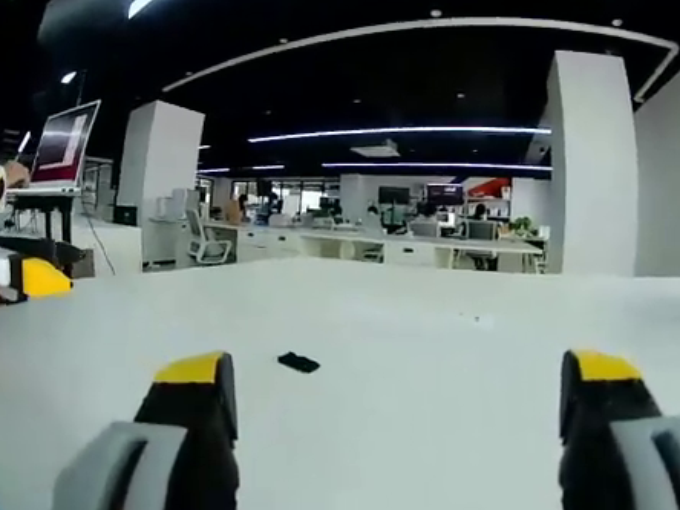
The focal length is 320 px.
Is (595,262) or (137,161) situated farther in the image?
(137,161)

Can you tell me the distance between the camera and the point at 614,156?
165.8 centimetres

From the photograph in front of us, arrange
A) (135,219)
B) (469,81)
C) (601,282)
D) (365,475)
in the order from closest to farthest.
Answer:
(365,475)
(601,282)
(469,81)
(135,219)

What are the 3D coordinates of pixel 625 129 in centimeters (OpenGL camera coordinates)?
(215.0, 91.3, -157.3)

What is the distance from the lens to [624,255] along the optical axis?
1.696m

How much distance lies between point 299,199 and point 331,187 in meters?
0.532

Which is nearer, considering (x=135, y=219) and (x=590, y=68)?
(x=590, y=68)

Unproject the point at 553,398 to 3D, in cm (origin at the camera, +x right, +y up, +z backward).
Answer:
(17.7, -13.4, -21.4)

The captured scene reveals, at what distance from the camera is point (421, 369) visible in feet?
1.012

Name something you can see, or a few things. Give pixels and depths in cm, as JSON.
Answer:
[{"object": "buckle", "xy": [297, 362], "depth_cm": 32.4}]

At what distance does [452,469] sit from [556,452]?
73 millimetres

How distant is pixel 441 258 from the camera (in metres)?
2.391

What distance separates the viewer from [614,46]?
1.509 m

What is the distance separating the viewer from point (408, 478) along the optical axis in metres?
0.154

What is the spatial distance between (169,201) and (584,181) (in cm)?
461.6

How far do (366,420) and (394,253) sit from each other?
85.66 inches

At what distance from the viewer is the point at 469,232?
3.718 meters

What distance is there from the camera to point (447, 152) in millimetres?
4360
